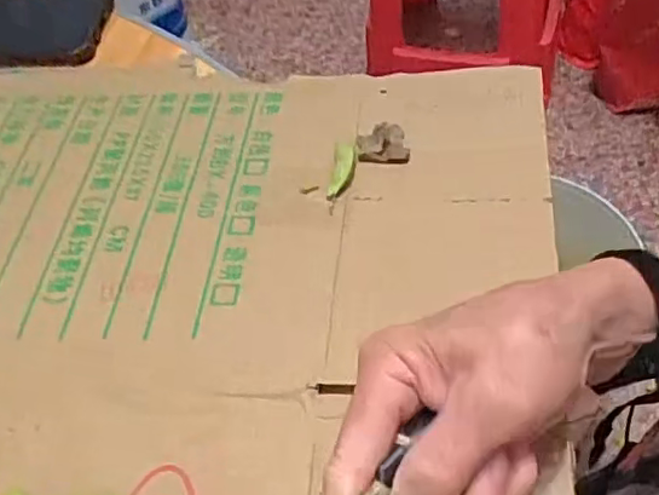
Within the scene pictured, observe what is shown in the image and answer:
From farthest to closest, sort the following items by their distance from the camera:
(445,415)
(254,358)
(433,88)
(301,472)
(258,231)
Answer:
(433,88), (258,231), (254,358), (301,472), (445,415)

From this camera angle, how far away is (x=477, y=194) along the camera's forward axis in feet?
1.29

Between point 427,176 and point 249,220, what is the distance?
0.10 m

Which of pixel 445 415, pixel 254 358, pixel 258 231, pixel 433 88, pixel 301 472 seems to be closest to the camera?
pixel 445 415

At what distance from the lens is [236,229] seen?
0.41 m

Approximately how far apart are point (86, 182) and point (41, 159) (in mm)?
39

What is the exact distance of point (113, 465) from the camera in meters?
0.34

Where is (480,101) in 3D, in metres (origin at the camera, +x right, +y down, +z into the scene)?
(0.096, -0.093, 0.442)

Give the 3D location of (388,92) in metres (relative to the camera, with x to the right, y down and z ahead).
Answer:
(0.039, -0.100, 0.461)

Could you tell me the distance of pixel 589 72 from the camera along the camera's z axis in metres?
1.43

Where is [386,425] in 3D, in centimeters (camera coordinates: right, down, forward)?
(2.0, 6.3, 25.0)

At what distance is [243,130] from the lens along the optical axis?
0.45 metres

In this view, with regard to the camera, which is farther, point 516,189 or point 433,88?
point 433,88

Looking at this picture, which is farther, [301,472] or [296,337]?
[296,337]

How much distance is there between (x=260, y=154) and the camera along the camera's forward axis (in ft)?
1.44

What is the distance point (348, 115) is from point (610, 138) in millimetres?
1047

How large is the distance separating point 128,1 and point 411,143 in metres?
1.22

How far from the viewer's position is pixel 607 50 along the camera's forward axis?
1.39m

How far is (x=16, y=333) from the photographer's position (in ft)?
1.28

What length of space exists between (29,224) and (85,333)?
0.302ft

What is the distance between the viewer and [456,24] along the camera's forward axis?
1.72 m

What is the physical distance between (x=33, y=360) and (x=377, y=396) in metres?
0.20
